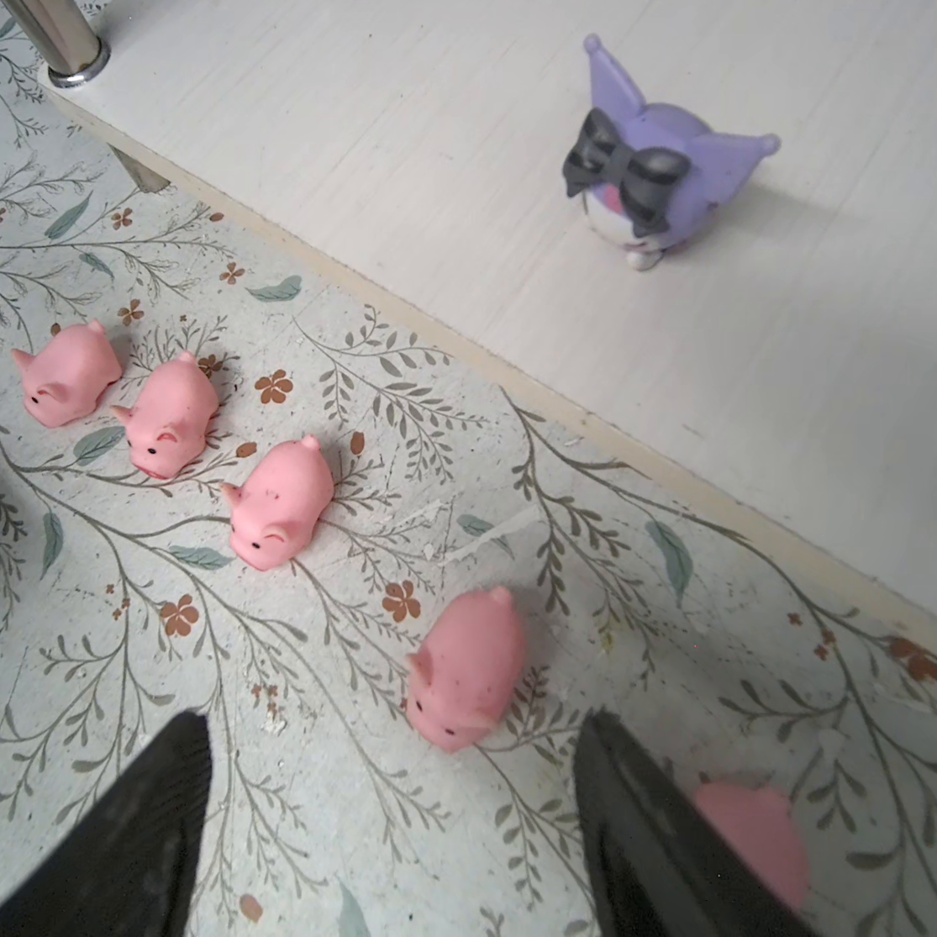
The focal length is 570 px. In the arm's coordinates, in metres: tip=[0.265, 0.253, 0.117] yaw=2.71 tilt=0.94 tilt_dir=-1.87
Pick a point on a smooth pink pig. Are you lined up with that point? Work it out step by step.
Smooth pink pig: pixel (750, 816)
Spot straight below the gripper: (438, 733)
Gap right in the image ~ 0.082 m
Gap up in the image ~ -0.017 m
Image right, in the arm's axes = (cos(yaw), sin(yaw)) = (cos(2.71), sin(2.71)) = (-0.908, 0.418)
Image up, in the arm's axes = (-sin(yaw), cos(yaw)) = (-0.418, -0.908)
Move = gap right * image right + gap up * image up = 0.082 * (-0.908, 0.418) + (-0.017) * (-0.418, -0.908) = (-0.067, 0.050) m
New position = tip + move = (0.265, 0.253) + (-0.067, 0.050) = (0.198, 0.303) m
Length of the move = sqrt((-0.067)**2 + 0.050**2) = 0.084 m
Lined up (within 0.02 m)? 0.084 >= 0.02, so no
